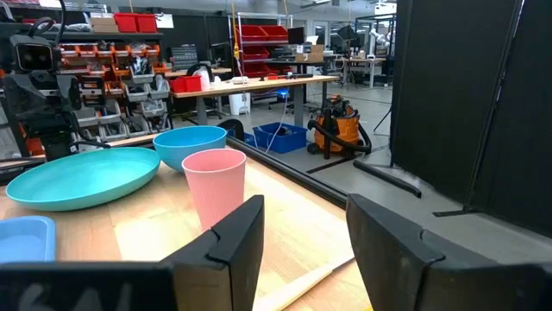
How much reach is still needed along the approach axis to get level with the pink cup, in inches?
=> 8.1
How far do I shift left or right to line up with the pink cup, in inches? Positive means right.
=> -3.2
